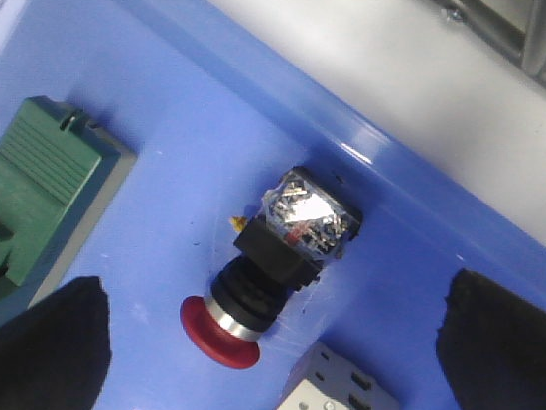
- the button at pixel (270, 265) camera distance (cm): 18.4
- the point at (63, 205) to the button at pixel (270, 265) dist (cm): 9.3
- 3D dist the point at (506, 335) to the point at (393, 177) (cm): 10.1
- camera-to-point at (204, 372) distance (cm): 23.3
